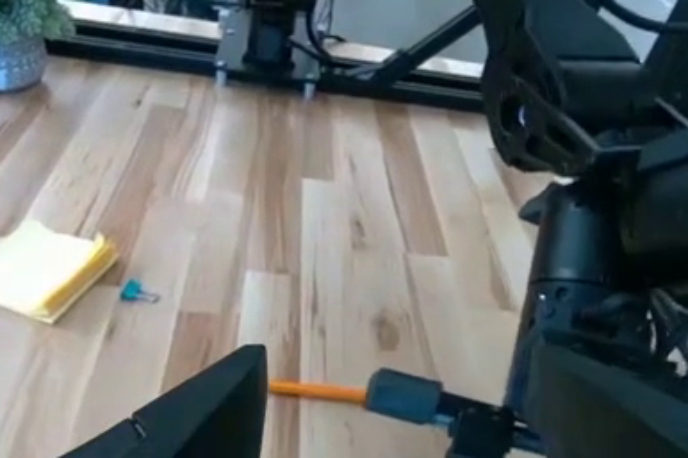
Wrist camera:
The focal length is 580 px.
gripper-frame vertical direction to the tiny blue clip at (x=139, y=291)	down
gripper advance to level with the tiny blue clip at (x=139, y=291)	29.7 cm
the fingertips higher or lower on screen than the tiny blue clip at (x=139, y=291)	lower
